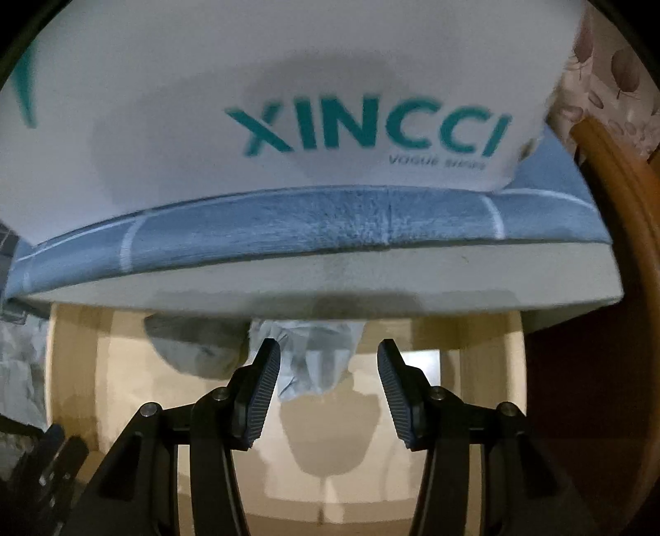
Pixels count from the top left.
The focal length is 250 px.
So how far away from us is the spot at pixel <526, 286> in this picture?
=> By my estimate, the spot at pixel <526, 286> is 6.5 centimetres from the camera.
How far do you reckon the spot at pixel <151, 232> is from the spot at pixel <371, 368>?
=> The distance of the spot at pixel <151, 232> from the spot at pixel <371, 368> is about 17.1 centimetres.
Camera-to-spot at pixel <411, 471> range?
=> The spot at pixel <411, 471> appears at a camera distance of 15.3 centimetres.
